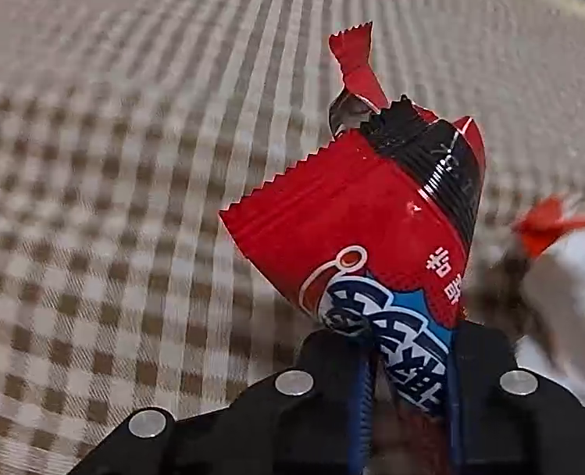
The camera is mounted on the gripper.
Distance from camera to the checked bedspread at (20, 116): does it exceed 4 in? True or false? true
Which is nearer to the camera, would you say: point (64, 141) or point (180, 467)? Going with point (180, 467).
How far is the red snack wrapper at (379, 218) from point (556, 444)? Roughly 2.0 in.
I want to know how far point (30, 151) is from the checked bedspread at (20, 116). I'd say 0.8 in.
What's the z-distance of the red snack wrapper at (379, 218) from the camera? About 3.5 in.
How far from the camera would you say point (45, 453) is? About 4.1 in.
